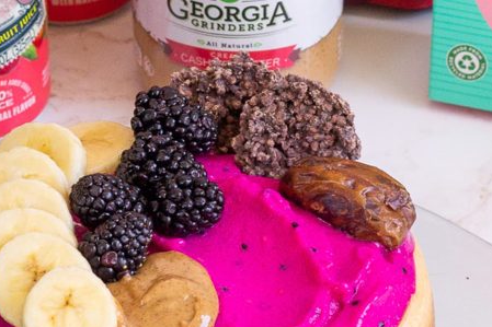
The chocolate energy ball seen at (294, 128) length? 4.2 cm
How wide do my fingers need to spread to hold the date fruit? 2.3 cm
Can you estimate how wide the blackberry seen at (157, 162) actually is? 1.9 cm
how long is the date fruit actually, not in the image 4.4 cm
